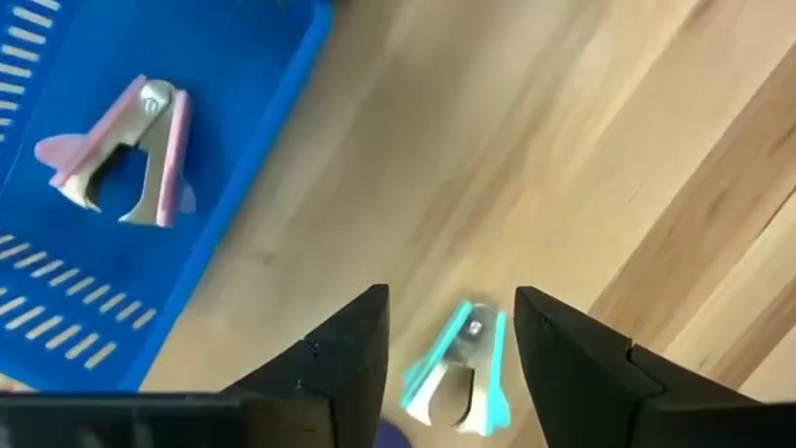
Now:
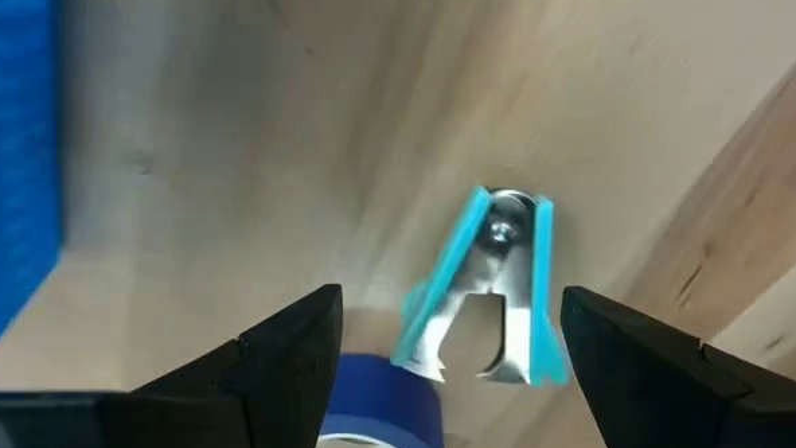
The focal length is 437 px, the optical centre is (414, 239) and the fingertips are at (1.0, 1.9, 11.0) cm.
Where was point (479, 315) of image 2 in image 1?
[455, 385]
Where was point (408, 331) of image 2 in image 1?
[409, 390]
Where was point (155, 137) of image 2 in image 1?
[279, 243]
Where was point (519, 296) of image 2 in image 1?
[482, 373]
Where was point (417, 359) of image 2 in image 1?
[414, 405]
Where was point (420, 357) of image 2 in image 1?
[416, 403]
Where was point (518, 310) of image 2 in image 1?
[479, 384]
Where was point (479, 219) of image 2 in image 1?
[464, 318]
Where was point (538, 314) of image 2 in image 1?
[493, 387]
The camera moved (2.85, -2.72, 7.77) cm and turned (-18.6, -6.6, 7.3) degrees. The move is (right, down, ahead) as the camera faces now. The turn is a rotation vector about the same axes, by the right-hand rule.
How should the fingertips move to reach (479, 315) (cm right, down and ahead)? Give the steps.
In image 1: (455, 385)
Lens distortion: small
Without the rotation = (455, 385) rotated by (18.6, 6.6, -7.3) degrees = (512, 230)
Parallax in y = 230 − 315 = -85 px
Pixels from centre = 230 − 239 = -9 px
Depth = (focal length × move down − pixels from centre × move ahead) / parallax = (437 × (-2.72) − (-9) × 7.77) / (-85) = (-1188.64 − (-69.93)) / (-85) = -1118.71 / (-85) = 13.2 cm
Right of the camera = (x − centre x) × depth / focal length = (479 − 414) × 13.2 / 437 = 2.0 cm
Down from the camera = (y − centre y) × depth / focal length = (315 − 239) × 13.2 / 437 = 2.3 cm
Offset = (right, down, depth) − fingertips = (2.0, 2.3, 13.2) − (1.0, 1.9, 11.0) = (1.0, 0.4, 2.2) cm
Would closing now pinch that exact spot? no
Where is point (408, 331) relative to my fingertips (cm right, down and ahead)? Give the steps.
In image 1: (409, 390)
Lens distortion: small
Without the rotation = (409, 390) rotated by (18.6, 6.6, -7.3) degrees = (468, 240)
Parallax in y = 240 − 331 = -91 px
Pixels from centre = 240 − 239 = 1 px
Depth = (focal length × move down − pixels from centre × move ahead) / parallax = (437 × (-2.72) − 1 × 7.77) / (-91) = (-1188.64 − 7.77) / (-91) = -1196.41 / (-91) = 13.1 cm
Right of the camera = (x − centre x) × depth / focal length = (408 − 414) × 13.1 / 437 = -0.2 cm
Down from the camera = (y − centre y) × depth / focal length = (331 − 239) × 13.1 / 437 = 2.8 cm
Offset = (right, down, depth) − fingertips = (-0.2, 2.8, 13.1) − (1.0, 1.9, 11.0) = (-1.2, 0.9, 2.1) cm
Would closing now pinch that exact spot? no
